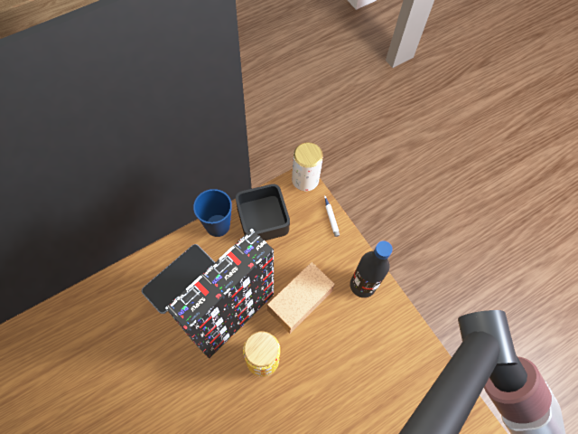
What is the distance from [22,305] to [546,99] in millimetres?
2372

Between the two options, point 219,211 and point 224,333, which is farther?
point 219,211

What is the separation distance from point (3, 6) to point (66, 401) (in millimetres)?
1300

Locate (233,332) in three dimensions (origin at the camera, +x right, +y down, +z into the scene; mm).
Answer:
(-117, 242, 1031)

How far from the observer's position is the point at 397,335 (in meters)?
1.06

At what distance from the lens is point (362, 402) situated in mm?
1002

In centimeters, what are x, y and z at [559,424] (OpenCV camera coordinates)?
(32.6, 25.0, 59.2)

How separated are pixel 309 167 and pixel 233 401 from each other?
0.52m

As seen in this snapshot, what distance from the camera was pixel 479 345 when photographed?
521 millimetres

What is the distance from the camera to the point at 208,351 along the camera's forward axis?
971mm

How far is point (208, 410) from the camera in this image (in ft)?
3.24

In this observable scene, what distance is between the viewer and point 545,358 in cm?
178.7

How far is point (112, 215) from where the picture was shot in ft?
5.29

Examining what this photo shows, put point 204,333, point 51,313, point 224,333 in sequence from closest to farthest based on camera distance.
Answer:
1. point 204,333
2. point 224,333
3. point 51,313

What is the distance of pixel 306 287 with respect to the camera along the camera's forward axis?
1.04m

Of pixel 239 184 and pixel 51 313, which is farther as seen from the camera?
pixel 239 184

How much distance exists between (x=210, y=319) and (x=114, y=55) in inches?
25.49

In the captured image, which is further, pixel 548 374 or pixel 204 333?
pixel 548 374

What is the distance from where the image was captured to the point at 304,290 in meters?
1.04

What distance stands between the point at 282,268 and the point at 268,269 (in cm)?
22.1

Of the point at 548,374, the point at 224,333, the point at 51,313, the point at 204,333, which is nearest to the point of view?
the point at 204,333

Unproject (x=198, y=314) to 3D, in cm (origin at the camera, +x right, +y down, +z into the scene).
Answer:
(-14.3, 15.3, 77.5)

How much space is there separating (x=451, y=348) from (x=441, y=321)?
0.333 ft
